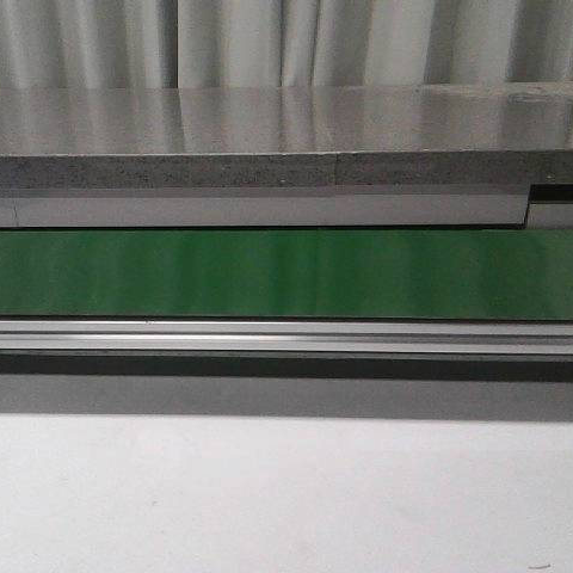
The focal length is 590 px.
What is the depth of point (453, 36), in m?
1.246
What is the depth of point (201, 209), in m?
0.693
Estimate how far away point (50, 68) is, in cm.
127.4
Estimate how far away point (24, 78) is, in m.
1.253
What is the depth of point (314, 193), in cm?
67.7
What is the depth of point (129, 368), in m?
0.429
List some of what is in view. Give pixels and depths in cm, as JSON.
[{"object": "grey stone countertop slab", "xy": [102, 136], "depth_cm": 129.0}, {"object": "grey cabinet front panel", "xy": [363, 207], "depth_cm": 67.9}, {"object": "green conveyor belt", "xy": [562, 273], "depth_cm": 39.8}, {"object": "aluminium conveyor frame rail", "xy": [332, 337], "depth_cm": 36.0}]
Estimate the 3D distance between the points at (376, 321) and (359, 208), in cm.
35.0
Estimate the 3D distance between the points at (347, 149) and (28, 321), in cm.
40.9
